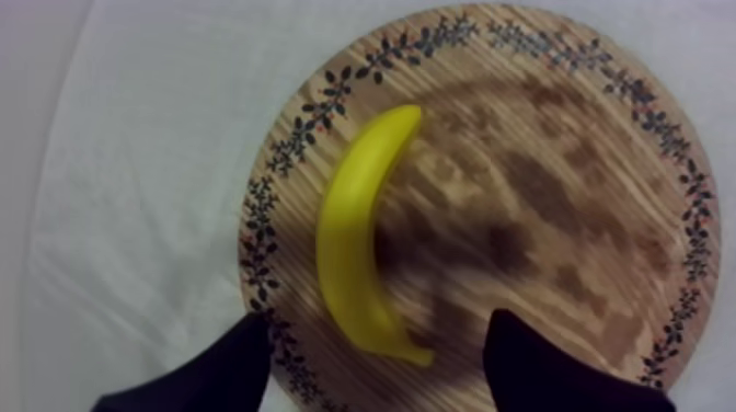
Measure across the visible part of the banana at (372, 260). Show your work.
Real span ≈ 15.0 cm
Endpoints: (365, 127), (377, 353)
Span in pixels = sqrt((377 - 365)^2 + (353 - 127)^2) = 226 px
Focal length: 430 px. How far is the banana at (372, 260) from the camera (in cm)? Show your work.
Distance = focal length * real span / span in pixels = 430 * 15.0 / 226 = 28.5 cm
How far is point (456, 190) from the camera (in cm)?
26.8
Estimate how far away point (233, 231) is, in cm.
30.4
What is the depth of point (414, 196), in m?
0.27
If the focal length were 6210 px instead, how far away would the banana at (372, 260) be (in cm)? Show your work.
Distance = focal length * real span / span in pixels = 6210 * 15.0 / 226 = 412.2 cm
